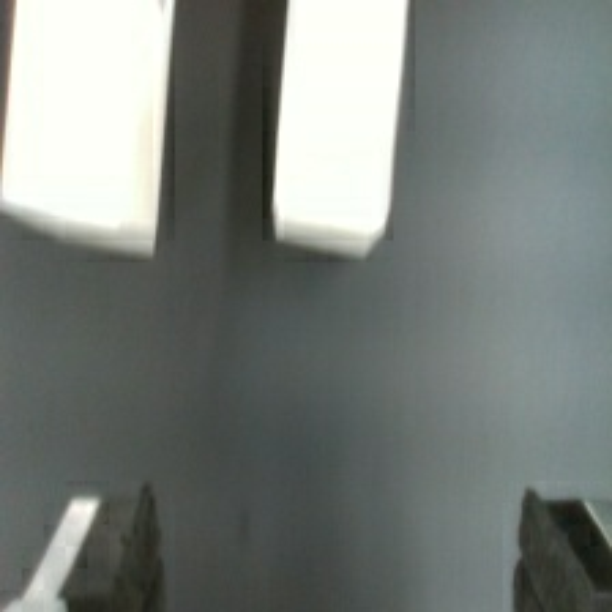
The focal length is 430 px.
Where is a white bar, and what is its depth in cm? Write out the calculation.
Pixel: (340, 91)
Edges: (278, 119), (395, 129)
Size in the image = sqrt((395 - 278)^2 + (129 - 119)^2) = 117 px
Actual size ≈ 3.0 cm
Distance = focal length * actual size / size in the image = 430 * 3.0 / 117 = 11.0 cm
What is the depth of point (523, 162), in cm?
14.8
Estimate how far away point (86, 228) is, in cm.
11.7
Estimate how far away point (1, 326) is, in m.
0.136
